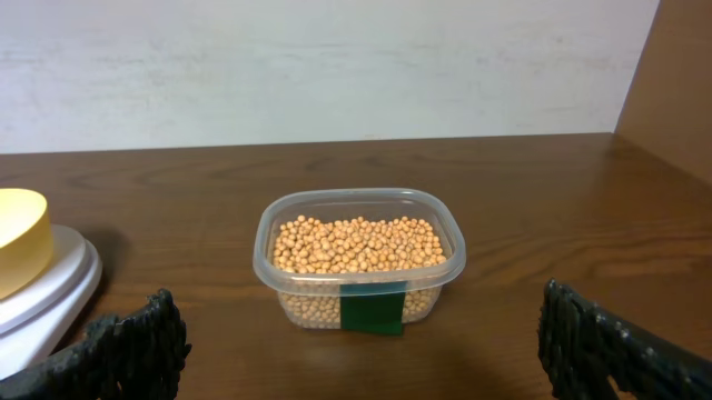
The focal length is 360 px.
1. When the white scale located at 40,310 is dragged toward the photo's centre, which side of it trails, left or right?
Left
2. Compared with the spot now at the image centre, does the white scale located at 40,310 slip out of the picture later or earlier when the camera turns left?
Later
